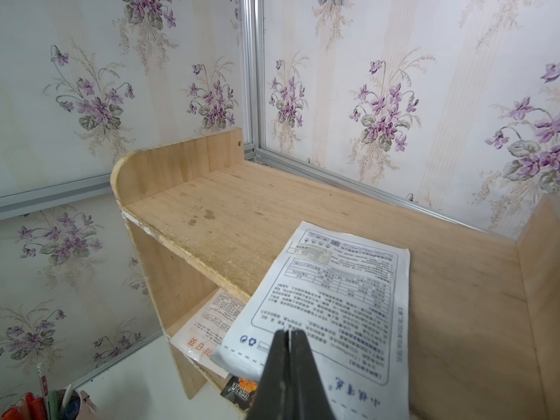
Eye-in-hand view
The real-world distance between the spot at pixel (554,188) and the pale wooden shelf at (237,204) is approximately 39 centimetres.
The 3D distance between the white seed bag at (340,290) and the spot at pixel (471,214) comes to 31 centimetres.
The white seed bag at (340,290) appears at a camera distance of 17 centimetres.
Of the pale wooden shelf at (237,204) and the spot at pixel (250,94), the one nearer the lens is the pale wooden shelf at (237,204).
